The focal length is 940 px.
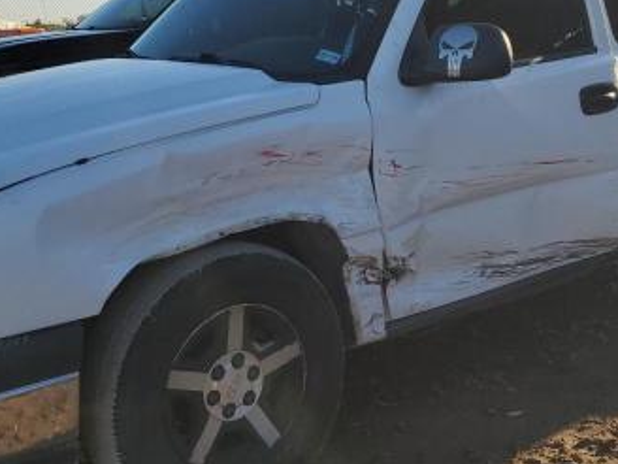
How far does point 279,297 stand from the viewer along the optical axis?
9.63 ft

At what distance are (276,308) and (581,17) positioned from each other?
1.93m

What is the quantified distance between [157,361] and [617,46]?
2.43 meters

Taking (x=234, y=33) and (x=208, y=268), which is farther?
(x=234, y=33)

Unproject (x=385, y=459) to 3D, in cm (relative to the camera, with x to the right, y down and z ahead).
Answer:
(27, 80, 340)

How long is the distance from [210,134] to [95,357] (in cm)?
71

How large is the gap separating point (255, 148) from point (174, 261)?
0.42m

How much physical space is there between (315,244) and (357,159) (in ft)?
1.02

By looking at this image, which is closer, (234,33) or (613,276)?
(234,33)

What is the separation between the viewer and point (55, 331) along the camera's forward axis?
8.38 ft

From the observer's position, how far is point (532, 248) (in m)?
3.68

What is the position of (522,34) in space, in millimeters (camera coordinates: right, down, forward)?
(874, -804, 3769)

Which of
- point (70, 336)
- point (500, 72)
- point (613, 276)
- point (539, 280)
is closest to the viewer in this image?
point (70, 336)

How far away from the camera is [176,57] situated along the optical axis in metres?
3.78

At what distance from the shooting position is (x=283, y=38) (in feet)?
11.6

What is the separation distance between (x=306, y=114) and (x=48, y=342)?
41.3 inches

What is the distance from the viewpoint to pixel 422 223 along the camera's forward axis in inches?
130

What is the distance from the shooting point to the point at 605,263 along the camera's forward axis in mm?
4063

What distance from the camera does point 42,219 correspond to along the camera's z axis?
2.50m

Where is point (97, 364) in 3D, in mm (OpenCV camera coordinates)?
(-579, 361, 2645)

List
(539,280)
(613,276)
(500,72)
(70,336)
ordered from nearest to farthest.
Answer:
(70,336), (500,72), (539,280), (613,276)

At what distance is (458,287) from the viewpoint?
11.4 feet
